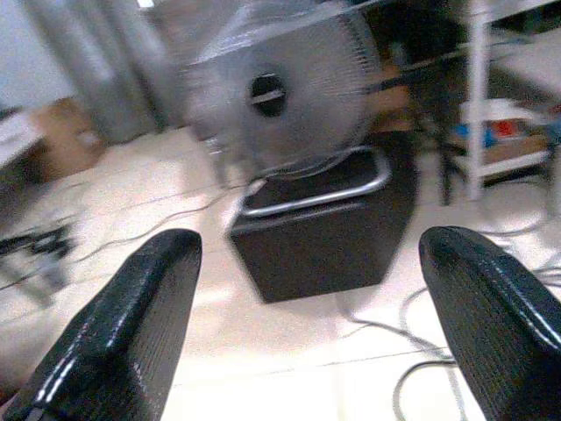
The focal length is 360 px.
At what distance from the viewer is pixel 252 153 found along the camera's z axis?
0.899 meters

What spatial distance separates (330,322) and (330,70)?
0.670m

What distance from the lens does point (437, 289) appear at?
0.095 m

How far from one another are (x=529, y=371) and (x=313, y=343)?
98.7 cm

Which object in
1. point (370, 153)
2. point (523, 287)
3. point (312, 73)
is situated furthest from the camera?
point (370, 153)

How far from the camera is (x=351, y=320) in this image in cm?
100.7

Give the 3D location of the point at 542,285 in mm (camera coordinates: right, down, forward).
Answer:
(50, 14, 69)

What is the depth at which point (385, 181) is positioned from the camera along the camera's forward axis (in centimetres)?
91.3

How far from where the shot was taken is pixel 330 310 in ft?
3.461

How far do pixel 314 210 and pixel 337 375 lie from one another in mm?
421

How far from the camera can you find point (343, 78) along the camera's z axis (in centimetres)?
78.5

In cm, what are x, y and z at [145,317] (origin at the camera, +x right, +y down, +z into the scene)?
(-2.5, 1.9, 6.4)

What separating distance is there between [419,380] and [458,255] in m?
0.897

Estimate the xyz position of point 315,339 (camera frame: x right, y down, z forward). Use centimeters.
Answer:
(9.0, 35.6, 99.3)

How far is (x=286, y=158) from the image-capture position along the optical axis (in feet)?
2.924

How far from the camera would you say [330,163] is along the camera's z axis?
0.908m

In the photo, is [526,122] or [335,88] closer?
[335,88]

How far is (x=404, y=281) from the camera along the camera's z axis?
3.472ft

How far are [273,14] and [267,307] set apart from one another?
812 millimetres

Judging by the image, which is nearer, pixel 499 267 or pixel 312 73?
pixel 499 267

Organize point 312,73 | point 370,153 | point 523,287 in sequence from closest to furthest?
point 523,287, point 312,73, point 370,153

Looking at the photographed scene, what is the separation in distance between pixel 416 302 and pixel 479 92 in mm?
606

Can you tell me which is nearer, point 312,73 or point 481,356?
point 481,356
